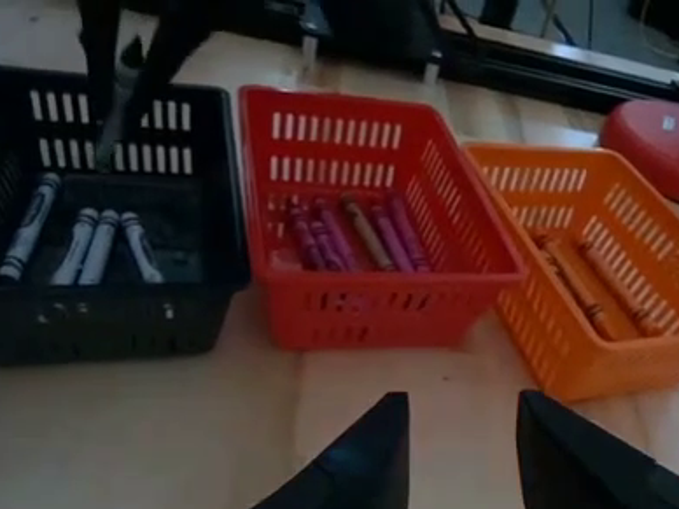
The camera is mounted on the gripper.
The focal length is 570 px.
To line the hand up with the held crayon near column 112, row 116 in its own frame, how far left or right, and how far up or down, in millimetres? left 138mm, up 52mm
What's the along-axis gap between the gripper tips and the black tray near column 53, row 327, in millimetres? 88mm
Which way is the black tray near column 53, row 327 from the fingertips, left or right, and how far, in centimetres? left 13.7cm
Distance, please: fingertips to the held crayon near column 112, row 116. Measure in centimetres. 21.5cm
